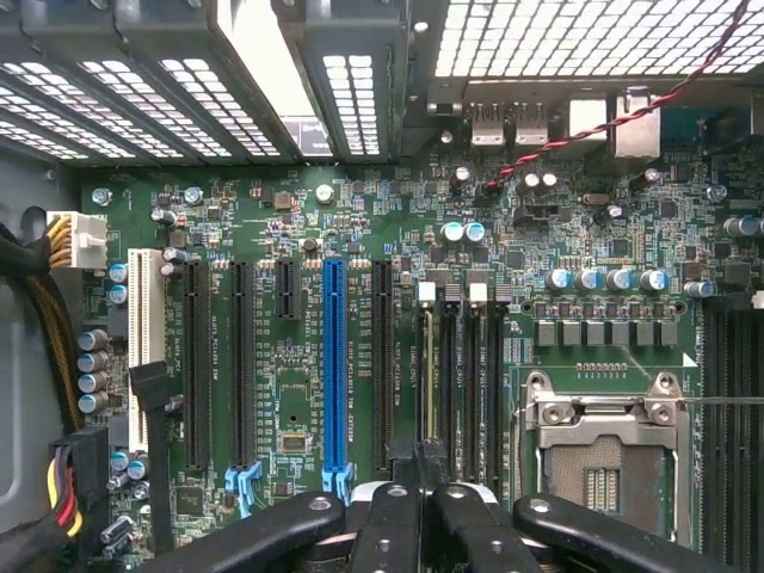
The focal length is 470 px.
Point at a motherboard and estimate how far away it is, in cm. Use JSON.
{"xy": [336, 315], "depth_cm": 20.3}
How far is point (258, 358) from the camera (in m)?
0.210
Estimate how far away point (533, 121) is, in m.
0.191
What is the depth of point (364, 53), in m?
0.111
